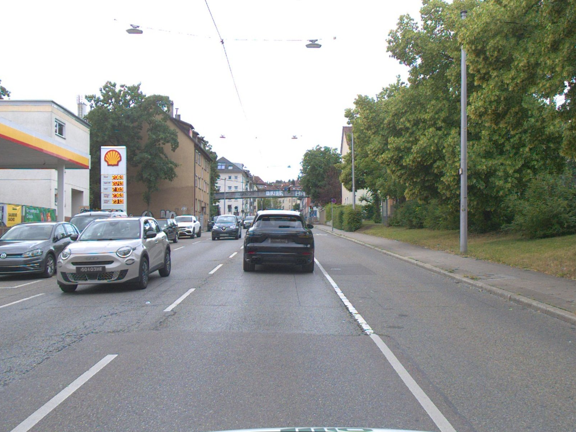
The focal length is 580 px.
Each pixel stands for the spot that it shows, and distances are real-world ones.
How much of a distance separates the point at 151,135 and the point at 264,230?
168ft

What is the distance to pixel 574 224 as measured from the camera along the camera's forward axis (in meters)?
20.5

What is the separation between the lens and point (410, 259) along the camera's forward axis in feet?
64.8

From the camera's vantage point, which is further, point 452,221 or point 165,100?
point 165,100

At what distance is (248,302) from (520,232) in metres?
14.4

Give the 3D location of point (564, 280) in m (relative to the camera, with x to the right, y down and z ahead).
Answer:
(5.94, 1.32, 12.40)

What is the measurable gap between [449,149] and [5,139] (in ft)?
63.7

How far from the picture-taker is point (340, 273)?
15981 mm

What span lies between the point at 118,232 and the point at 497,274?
31.1 feet

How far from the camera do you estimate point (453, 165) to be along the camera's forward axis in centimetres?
2334

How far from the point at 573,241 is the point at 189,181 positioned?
55536mm

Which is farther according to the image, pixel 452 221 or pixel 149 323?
pixel 452 221

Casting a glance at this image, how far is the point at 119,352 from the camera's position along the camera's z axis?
6586mm

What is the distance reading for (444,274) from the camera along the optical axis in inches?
612

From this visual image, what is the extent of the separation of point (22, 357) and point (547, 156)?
22466 mm

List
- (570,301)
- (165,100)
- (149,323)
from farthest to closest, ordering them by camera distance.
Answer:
(165,100) → (570,301) → (149,323)

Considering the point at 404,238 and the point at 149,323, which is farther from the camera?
the point at 404,238

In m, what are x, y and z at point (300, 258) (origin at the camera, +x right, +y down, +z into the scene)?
(0.31, 1.06, 15.17)

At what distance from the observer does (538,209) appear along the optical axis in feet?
67.5

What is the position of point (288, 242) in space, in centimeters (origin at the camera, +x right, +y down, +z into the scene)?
(0, 66, 1490)

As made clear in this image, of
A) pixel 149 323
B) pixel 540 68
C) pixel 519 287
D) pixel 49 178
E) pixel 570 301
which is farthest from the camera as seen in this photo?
pixel 49 178

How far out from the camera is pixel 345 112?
61.7 metres

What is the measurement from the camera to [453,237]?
27346 millimetres
